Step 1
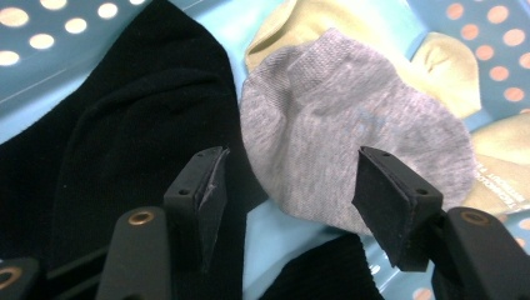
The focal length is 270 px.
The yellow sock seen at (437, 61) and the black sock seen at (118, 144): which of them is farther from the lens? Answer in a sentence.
The yellow sock is further away.

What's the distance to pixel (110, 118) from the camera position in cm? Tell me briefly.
Close to 11.7cm.

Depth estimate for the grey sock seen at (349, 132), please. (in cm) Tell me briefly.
12.8cm.

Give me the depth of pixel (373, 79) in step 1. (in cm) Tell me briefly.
Roughly 11.5cm.

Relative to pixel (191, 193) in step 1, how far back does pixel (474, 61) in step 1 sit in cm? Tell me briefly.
Around 8.8cm deeper.

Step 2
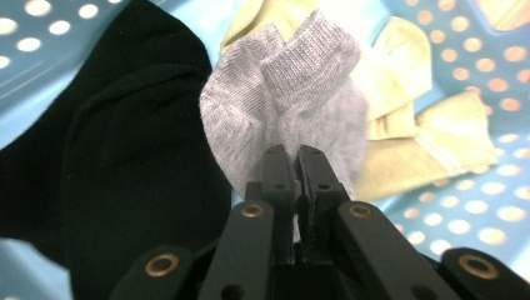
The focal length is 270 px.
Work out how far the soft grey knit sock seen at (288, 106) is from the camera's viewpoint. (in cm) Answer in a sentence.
That's 11.2cm.

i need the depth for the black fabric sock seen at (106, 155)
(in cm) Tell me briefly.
13.1cm, roughly.

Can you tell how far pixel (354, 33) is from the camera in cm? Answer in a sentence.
I'd say 18.2cm.

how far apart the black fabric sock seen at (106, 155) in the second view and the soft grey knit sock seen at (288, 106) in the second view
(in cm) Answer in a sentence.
It comes to 9.1cm.

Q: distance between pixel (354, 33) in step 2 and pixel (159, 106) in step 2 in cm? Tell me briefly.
Approximately 13.4cm.

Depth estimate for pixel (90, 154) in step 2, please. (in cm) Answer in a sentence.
The depth is 12.9cm.

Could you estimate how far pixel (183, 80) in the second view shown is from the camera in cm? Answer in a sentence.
The depth is 14.0cm.

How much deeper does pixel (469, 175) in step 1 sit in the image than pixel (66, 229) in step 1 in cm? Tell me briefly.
Around 2.6cm, I think.

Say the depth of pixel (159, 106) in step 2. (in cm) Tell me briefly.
13.5cm.

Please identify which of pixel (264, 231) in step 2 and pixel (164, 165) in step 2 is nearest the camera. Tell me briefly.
Should be pixel (264, 231) in step 2.

